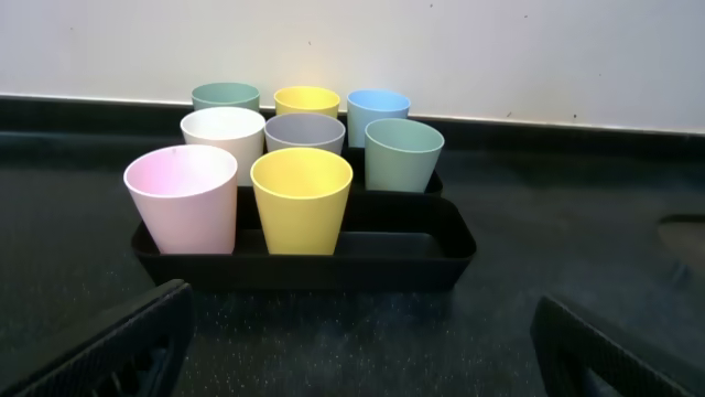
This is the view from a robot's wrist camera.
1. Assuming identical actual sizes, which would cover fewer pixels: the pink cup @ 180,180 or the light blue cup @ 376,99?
The light blue cup
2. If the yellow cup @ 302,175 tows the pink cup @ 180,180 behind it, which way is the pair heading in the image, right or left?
Right
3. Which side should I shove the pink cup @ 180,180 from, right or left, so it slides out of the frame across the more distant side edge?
Left
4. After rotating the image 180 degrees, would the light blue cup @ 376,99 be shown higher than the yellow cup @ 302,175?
No
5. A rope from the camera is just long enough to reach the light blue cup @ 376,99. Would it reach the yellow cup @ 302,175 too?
Yes
